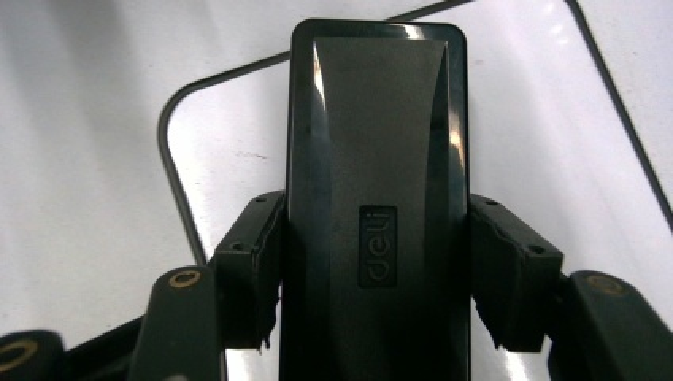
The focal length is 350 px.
[request] At what distance from the camera does the glossy black box located at x=373, y=119 appear?
[reply] 8.0 centimeters
[request] What's the camera depth reading for pixel x=442, y=151?
[reply] 8.0 centimeters
[request] Tell me the distance from the camera to pixel x=315, y=273.
[reply] 7.8 centimeters
[request] From this vantage point, how far off is pixel x=234, y=153?
[reply] 11.9 centimeters
[request] Next, the distance between pixel x=234, y=153 and the glossy black box located at x=373, y=119.
[reply] 5.9 centimeters
[request] Does pixel x=275, y=257 appear deeper in the image than pixel x=243, y=203? Write 1 for yes and 0 for no.
[reply] 0
[request] Estimate how far from the lens pixel x=353, y=194 is.
[reply] 7.9 centimeters
